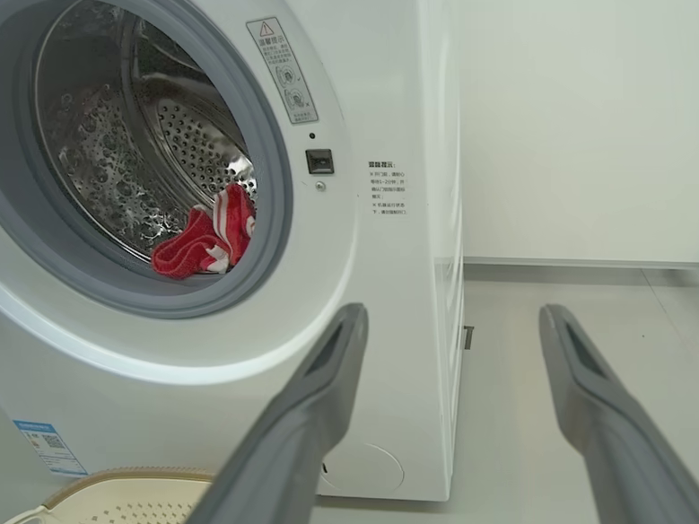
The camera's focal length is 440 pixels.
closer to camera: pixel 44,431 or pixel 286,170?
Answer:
pixel 286,170
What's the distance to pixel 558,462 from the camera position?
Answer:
approximately 557 millimeters
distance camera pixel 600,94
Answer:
approximately 790 millimeters
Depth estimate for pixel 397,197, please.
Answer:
approximately 364 millimeters
